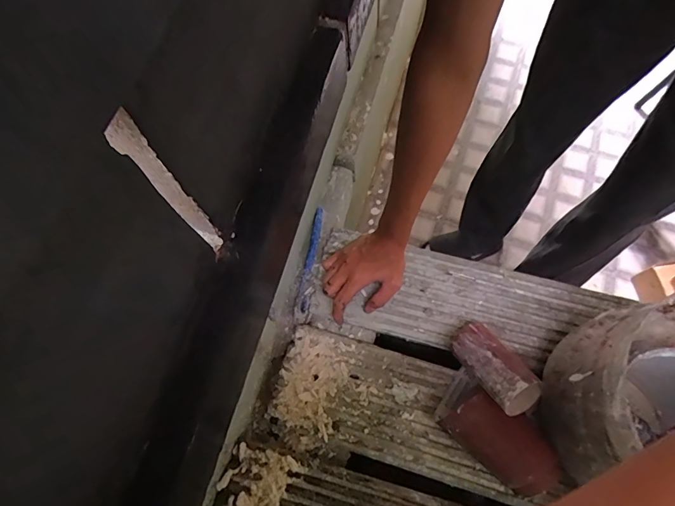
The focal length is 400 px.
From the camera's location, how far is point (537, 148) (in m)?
0.706

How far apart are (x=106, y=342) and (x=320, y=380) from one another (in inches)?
13.30

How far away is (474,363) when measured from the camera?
0.484 meters

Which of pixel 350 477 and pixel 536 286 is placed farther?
pixel 536 286

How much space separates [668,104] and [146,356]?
0.692 m

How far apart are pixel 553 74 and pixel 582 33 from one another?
0.206ft

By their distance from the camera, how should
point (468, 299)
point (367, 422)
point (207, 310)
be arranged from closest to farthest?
point (207, 310) → point (367, 422) → point (468, 299)

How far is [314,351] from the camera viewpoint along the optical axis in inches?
22.48

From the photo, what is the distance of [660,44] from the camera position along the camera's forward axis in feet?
1.797

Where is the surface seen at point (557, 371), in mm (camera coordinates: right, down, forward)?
(254, 136, 465)

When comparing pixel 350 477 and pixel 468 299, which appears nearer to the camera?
pixel 350 477

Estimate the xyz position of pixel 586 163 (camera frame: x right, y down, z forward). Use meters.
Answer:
(0.809, -0.292, 1.312)

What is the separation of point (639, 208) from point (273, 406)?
61.6cm

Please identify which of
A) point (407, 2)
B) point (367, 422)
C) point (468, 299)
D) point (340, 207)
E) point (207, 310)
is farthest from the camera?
point (407, 2)

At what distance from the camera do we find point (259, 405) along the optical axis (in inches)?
22.49

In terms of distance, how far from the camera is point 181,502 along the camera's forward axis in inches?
12.44

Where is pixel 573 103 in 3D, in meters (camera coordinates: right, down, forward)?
(0.375, -0.239, 0.642)

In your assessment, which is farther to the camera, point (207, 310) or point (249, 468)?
point (249, 468)

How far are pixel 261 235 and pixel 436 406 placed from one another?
347 millimetres

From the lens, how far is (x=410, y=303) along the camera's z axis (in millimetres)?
605

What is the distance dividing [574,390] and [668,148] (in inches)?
14.58

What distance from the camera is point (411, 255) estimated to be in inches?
24.83

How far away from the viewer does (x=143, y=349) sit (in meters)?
0.288
